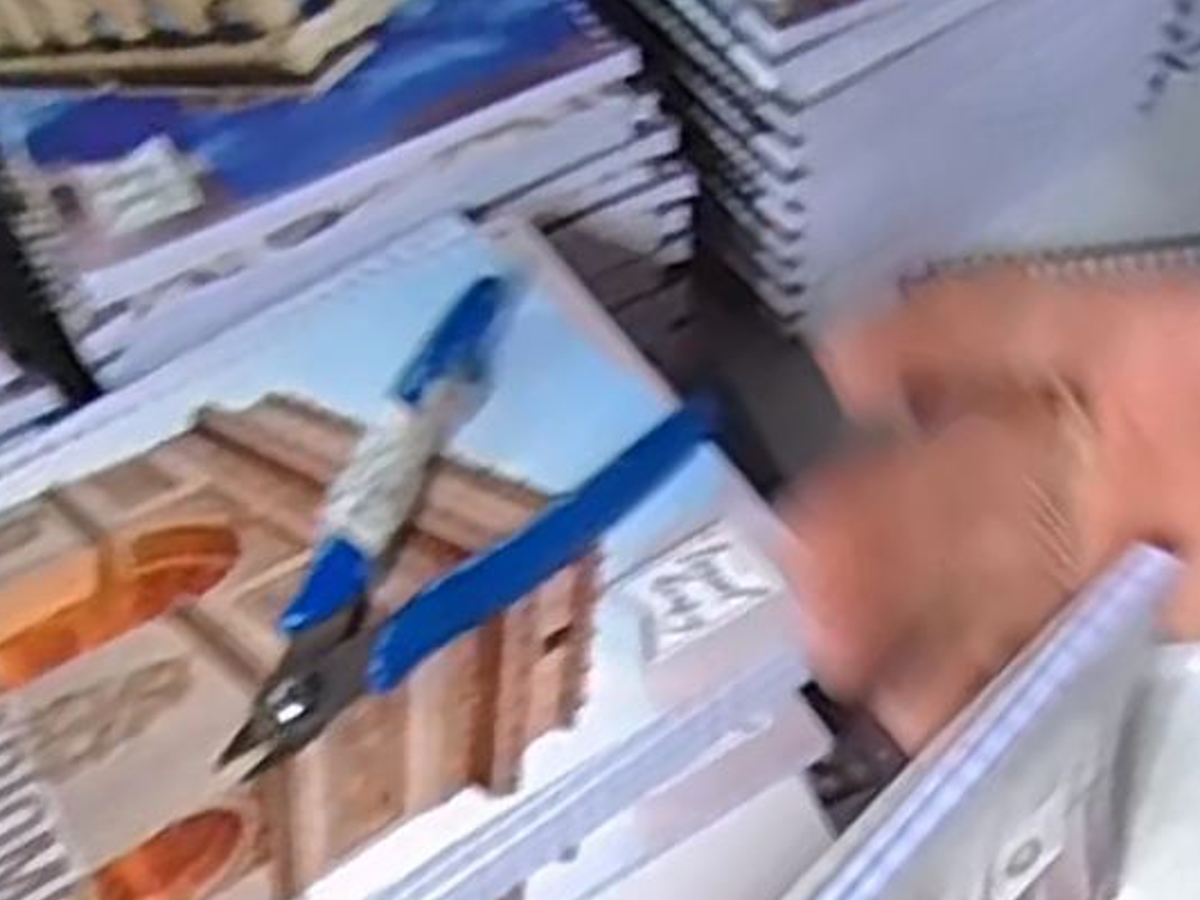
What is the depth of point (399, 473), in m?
0.343
